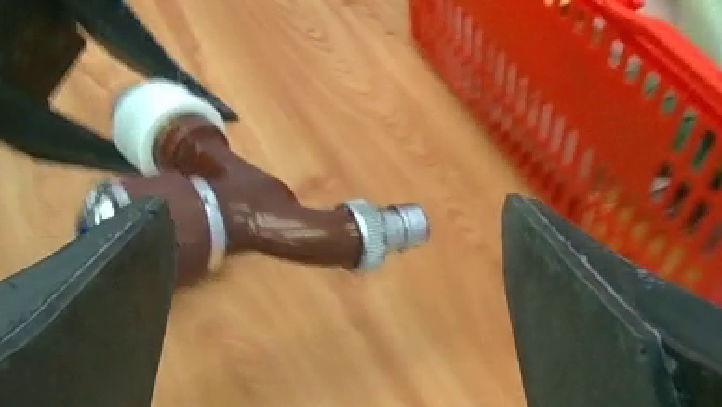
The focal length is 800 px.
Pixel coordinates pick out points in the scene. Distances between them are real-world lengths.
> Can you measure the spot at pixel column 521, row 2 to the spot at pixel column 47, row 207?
15 inches.
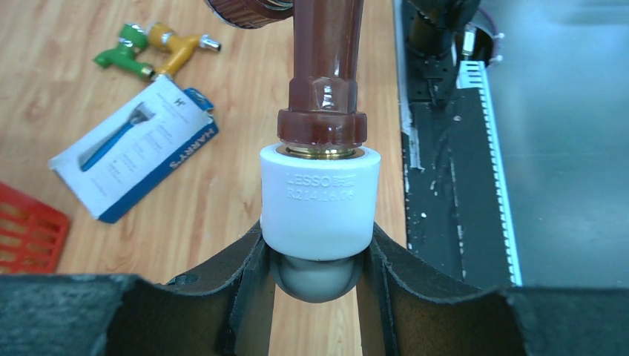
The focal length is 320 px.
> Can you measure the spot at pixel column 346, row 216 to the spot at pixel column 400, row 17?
20 inches.
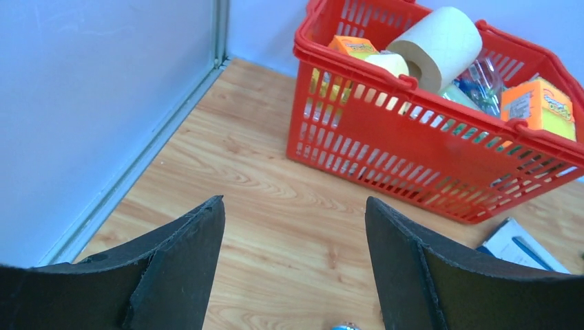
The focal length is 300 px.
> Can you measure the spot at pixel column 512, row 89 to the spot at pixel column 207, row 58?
24 inches.
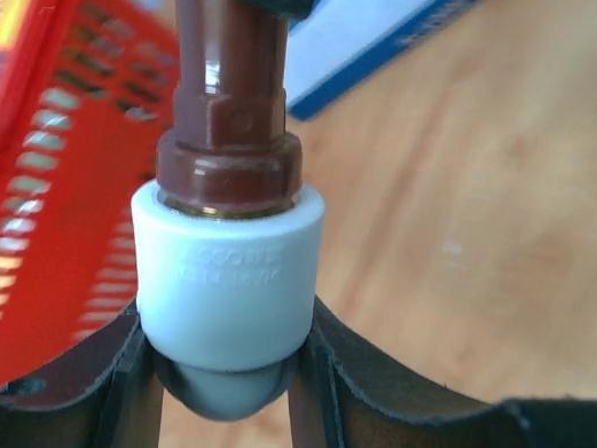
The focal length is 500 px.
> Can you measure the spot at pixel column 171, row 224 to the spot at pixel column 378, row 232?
12 inches.
